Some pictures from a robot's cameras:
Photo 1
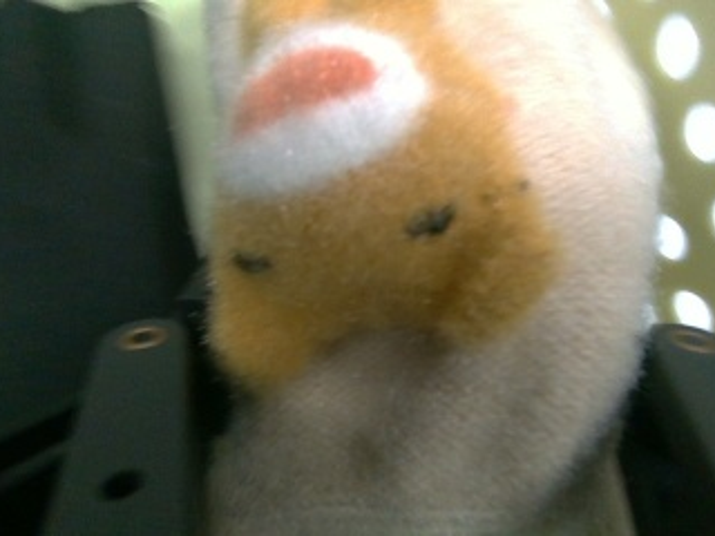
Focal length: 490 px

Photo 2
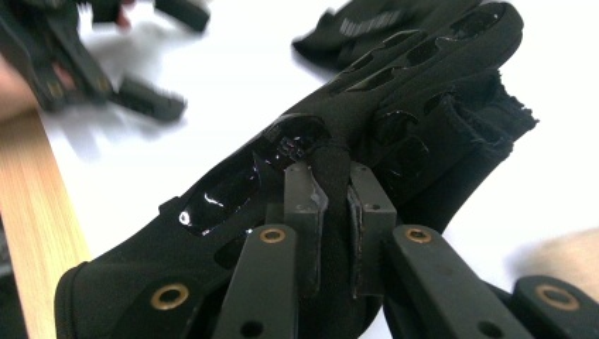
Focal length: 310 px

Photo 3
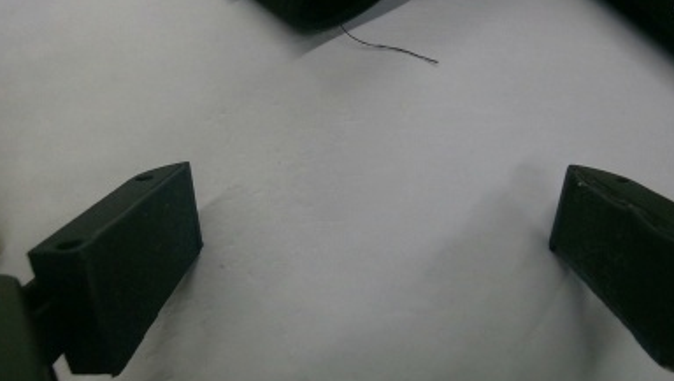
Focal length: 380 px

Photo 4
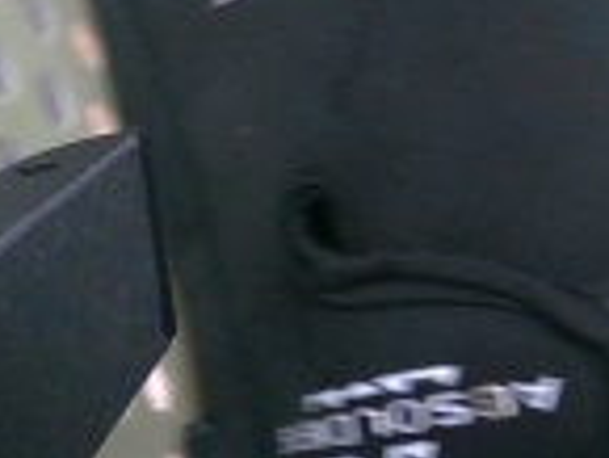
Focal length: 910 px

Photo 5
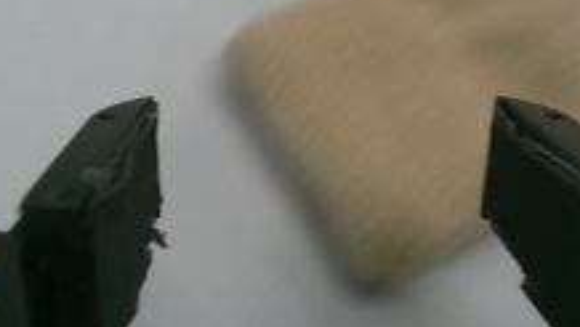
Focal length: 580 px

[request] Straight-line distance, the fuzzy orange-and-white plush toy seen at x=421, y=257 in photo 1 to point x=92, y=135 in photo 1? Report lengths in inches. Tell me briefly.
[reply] That's roughly 4.4 inches.
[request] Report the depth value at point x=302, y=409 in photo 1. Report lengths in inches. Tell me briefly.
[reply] 2.9 inches, roughly.
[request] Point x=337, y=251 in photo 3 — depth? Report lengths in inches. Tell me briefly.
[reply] I'd estimate 3.8 inches.
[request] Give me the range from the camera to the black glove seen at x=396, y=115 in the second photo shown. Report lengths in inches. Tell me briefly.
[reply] Depth: 4.4 inches.
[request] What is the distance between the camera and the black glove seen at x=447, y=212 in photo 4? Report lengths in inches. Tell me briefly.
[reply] Approximately 5.3 inches.
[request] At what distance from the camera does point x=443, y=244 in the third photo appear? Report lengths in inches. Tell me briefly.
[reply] Depth: 3.8 inches.
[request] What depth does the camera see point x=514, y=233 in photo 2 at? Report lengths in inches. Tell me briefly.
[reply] Roughly 5.7 inches.
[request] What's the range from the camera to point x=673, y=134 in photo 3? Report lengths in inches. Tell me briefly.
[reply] It's 4.3 inches away.
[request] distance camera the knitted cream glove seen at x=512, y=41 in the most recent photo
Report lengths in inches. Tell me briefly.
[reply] Roughly 5.7 inches.
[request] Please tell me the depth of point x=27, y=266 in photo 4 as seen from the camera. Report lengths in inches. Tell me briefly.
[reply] 3.0 inches from the camera.
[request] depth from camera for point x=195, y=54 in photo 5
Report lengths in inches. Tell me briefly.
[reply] Roughly 6.6 inches from the viewpoint.
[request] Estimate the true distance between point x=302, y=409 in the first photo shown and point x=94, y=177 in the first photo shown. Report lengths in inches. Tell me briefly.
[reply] I'd say 4.0 inches.
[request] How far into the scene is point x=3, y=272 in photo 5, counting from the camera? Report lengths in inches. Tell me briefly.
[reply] That's 2.5 inches.
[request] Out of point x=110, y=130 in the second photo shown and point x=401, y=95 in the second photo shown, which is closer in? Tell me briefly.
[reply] Point x=401, y=95 in the second photo shown is in front.
